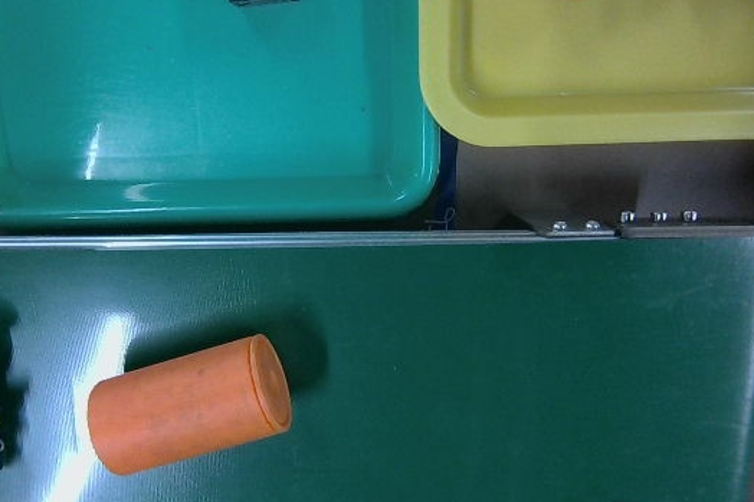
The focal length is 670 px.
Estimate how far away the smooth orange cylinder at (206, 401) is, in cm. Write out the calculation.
Physical size ~ 8.9 cm
Edge pixels: (91, 434), (285, 379)
Size in pixels = sqrt((285 - 91)**2 + (434 - 379)**2) = 202 px
Distance from the camera = focal length * physical size / size in pixels = 670 * 8.9 / 202 = 29.5 cm
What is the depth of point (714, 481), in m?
0.329
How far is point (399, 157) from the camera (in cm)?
35.2
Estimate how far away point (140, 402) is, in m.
0.298
